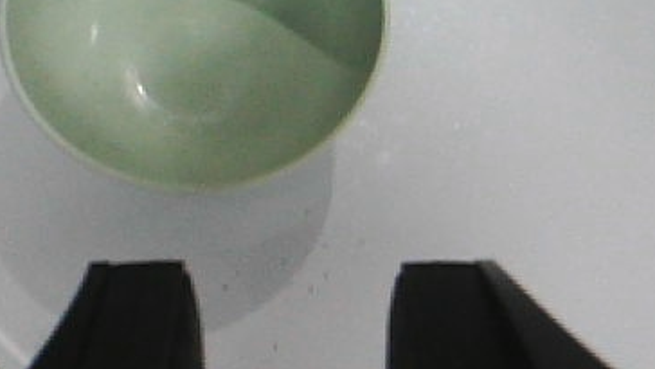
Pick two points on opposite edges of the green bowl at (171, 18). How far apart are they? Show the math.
Actual span: about 12.9 cm
Edges: (0, 18), (384, 18)
Span in the image = 384 - 0 = 384 px
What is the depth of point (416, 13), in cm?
37.4
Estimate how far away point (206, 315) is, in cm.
32.9
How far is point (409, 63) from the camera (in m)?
0.366
